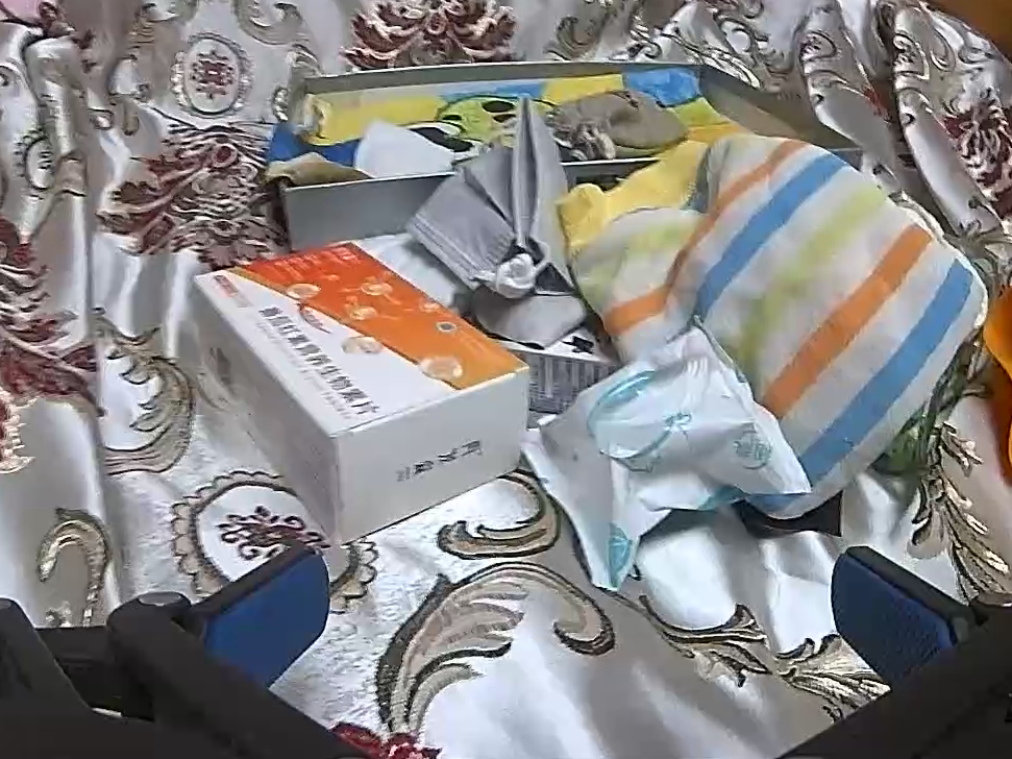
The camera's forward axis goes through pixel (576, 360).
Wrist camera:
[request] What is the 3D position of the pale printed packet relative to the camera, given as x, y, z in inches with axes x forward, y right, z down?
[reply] [9.6, 1.0, 1.0]
